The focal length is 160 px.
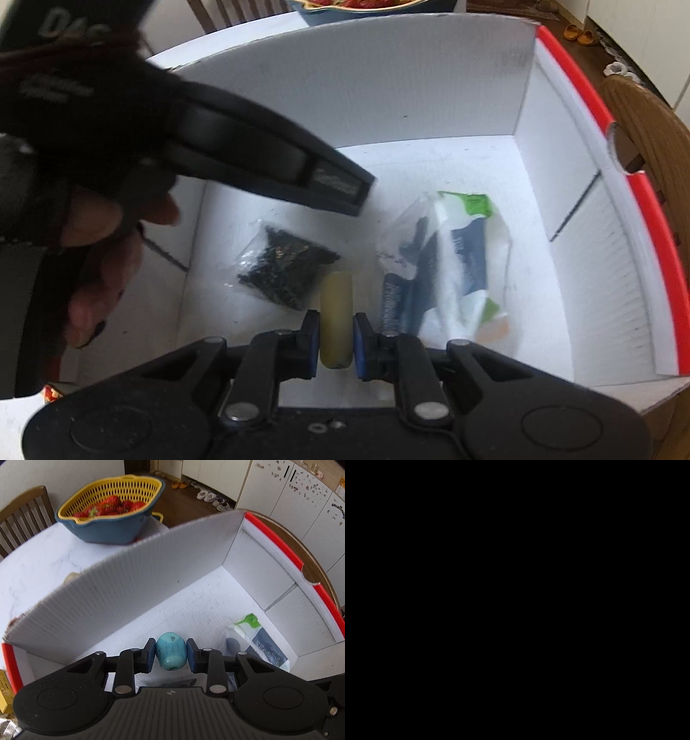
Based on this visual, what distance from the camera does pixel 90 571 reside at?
10.1 centimetres

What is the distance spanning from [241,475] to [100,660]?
1.943 m

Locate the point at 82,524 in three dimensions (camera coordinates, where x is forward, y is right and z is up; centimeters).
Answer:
(17.6, -12.0, 10.7)

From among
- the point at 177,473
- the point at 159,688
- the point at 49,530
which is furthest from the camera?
the point at 177,473

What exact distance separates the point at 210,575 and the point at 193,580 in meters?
0.034

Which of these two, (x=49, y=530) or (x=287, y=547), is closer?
(x=287, y=547)

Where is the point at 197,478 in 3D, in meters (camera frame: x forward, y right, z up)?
(1.662, 0.357, 1.688)

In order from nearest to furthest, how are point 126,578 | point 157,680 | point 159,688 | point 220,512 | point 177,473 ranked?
point 159,688 → point 126,578 → point 157,680 → point 220,512 → point 177,473

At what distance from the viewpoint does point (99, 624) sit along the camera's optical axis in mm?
156

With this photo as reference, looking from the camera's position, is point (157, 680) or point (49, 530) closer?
point (157, 680)

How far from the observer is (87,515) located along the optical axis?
0.672 ft

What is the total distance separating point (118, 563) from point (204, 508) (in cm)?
195.2

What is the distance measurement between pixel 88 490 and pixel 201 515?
1582 millimetres

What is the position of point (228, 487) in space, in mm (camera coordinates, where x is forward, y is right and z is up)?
(1428, 663, 1344)

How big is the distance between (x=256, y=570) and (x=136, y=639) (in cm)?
18.1

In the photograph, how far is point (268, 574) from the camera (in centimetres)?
17.9

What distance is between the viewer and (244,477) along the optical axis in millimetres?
1177

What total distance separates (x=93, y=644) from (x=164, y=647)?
99 mm

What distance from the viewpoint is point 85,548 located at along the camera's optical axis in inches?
10.03

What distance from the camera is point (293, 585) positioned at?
15.3cm

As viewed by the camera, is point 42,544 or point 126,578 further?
point 42,544

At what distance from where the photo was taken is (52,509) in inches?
24.19

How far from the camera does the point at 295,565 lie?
0.136 m
